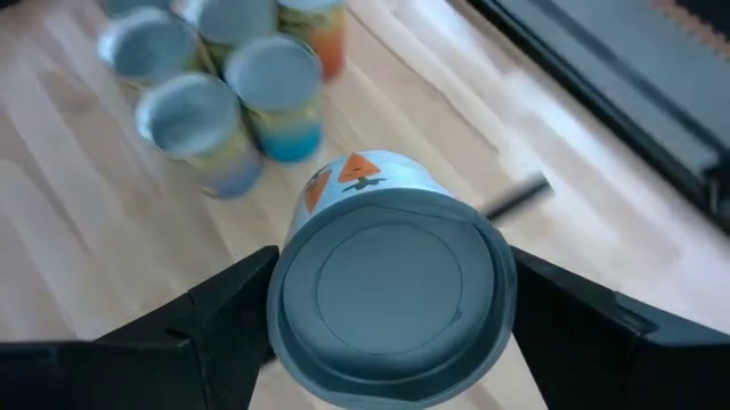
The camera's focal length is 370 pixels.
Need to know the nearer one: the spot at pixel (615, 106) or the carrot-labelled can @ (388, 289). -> the carrot-labelled can @ (388, 289)
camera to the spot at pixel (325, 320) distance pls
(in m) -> about 0.096 m
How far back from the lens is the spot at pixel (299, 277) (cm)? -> about 9.2 cm
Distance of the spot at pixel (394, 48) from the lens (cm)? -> about 46.3 cm
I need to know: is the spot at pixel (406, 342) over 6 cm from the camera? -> yep
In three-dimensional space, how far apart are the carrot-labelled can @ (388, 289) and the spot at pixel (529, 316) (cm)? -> about 3.5 cm
